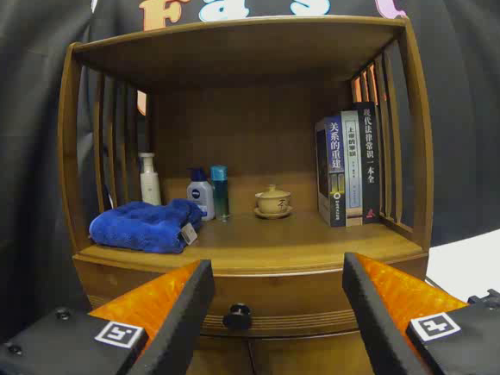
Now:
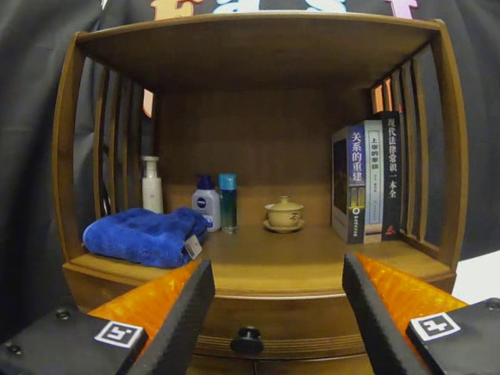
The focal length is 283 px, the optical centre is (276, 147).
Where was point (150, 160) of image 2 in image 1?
[146, 157]
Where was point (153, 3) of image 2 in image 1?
[142, 5]
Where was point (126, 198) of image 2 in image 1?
[126, 193]
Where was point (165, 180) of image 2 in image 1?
[162, 174]
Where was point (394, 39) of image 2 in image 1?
[364, 36]
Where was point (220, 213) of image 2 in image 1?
[213, 202]
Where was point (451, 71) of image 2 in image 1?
[416, 64]
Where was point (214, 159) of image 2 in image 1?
[205, 152]
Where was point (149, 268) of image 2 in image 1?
[150, 254]
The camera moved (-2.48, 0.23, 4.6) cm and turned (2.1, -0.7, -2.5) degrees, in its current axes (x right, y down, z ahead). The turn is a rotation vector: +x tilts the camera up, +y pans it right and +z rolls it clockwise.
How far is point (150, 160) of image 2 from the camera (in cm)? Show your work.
Match in image 1: (146, 157)
Lens distortion: too large to triangulate
Estimated depth: about 58.5 cm
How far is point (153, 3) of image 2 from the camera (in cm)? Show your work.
Match in image 1: (142, 5)
Lens distortion: too large to triangulate
Estimated depth: about 116.1 cm
